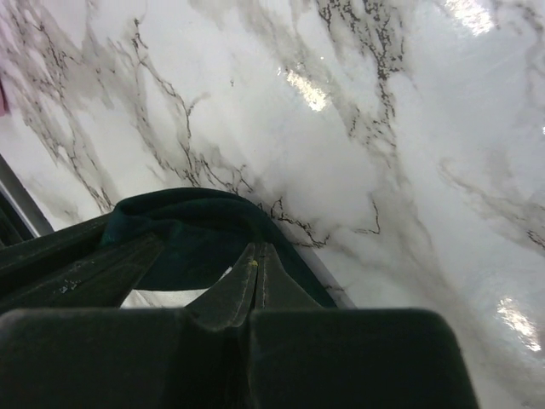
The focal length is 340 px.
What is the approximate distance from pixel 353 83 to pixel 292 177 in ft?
0.16

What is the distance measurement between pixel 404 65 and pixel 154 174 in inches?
5.89

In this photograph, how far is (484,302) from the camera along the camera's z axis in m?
0.13

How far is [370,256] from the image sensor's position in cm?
14.5

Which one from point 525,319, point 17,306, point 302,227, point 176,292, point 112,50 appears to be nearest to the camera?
point 17,306

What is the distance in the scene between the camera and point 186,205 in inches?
5.35

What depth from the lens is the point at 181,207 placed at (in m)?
0.14

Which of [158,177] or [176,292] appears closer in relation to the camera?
[158,177]

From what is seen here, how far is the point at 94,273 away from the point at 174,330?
3.42 inches

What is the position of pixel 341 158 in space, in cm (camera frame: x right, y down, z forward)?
(2.7, -2.0, 13.7)

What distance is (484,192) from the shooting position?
114mm

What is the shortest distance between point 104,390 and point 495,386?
15.9cm

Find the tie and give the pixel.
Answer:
(196, 221)

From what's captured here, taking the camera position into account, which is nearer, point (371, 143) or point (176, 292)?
point (371, 143)

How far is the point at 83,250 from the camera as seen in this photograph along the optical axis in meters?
0.11

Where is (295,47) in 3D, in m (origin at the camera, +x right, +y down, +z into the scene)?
(0.008, -0.063, 0.132)

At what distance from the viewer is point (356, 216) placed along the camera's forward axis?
14.2 centimetres

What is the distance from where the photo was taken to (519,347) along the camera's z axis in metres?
0.12
